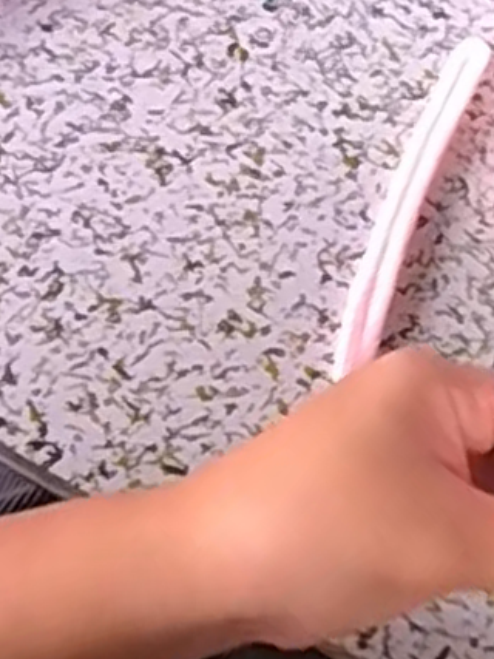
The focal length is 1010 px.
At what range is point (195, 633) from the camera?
0.246 m

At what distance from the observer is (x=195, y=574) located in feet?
0.779

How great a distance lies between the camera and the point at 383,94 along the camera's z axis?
0.376 meters

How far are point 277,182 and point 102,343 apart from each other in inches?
3.34

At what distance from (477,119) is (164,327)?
14.0 centimetres

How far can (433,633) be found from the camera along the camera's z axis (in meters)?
0.314

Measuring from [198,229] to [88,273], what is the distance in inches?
1.63

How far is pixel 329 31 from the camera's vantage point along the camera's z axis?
1.265ft

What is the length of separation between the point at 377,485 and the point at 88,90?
0.702 ft

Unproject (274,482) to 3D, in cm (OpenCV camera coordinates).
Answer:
(0.6, 3.4, 24.3)

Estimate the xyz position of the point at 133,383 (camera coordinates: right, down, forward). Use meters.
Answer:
(-0.037, 0.017, 0.341)

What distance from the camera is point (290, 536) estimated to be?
23.4cm

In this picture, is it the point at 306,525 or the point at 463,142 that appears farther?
the point at 463,142

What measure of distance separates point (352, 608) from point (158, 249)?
162mm

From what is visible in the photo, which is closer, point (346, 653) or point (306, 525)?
point (306, 525)

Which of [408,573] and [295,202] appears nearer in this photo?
[408,573]

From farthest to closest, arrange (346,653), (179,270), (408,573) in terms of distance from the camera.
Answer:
(179,270) → (346,653) → (408,573)

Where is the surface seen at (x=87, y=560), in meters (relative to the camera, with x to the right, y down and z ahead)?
(-0.037, 0.053, 0.249)

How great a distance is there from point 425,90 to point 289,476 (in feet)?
0.627

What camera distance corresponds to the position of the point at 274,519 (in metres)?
0.237

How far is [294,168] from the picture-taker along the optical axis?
36.6cm

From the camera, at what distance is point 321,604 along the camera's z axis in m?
0.233

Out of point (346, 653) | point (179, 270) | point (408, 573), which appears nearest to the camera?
point (408, 573)
